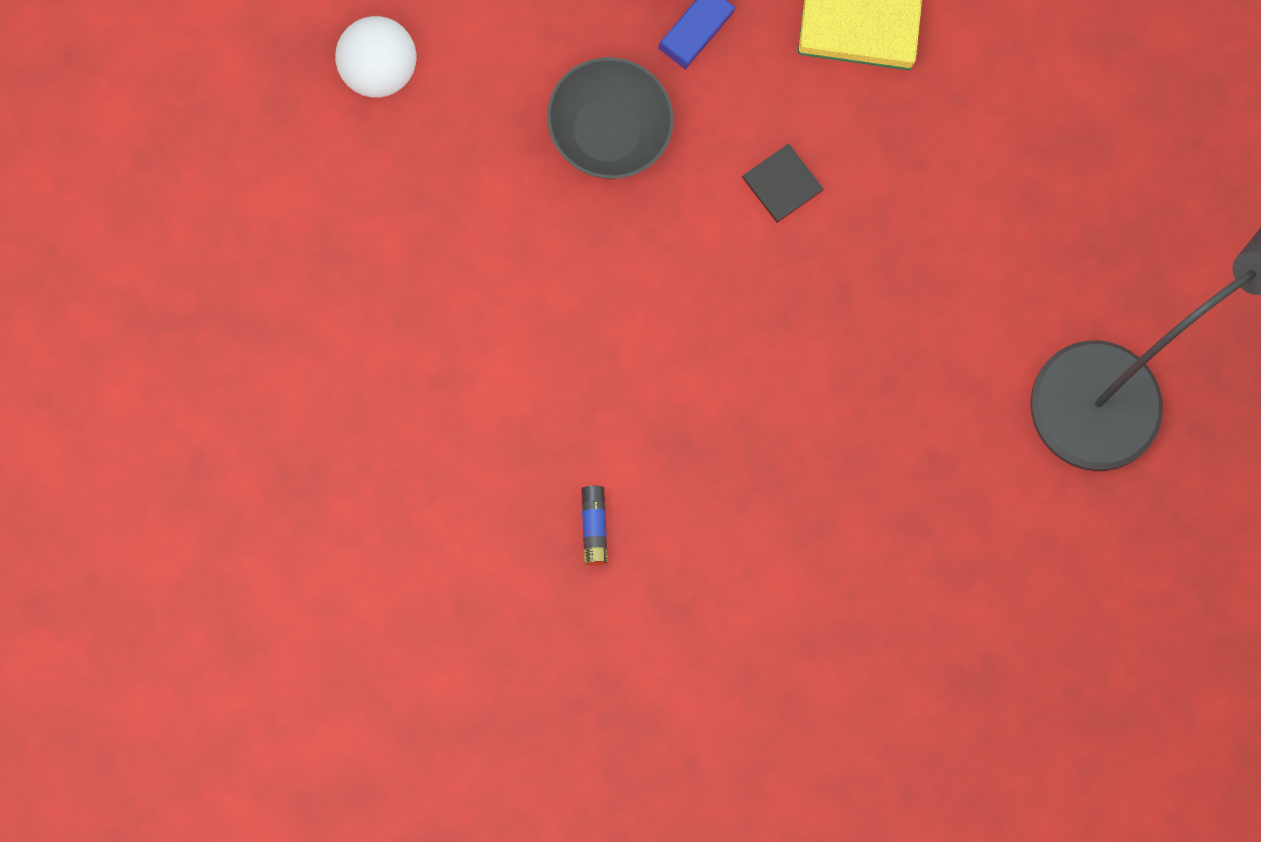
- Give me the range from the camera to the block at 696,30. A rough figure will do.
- 3.3 metres
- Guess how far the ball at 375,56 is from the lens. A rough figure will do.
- 3.2 metres
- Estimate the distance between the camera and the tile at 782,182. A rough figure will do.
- 3.3 metres
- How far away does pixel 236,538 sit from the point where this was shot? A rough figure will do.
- 3.2 metres
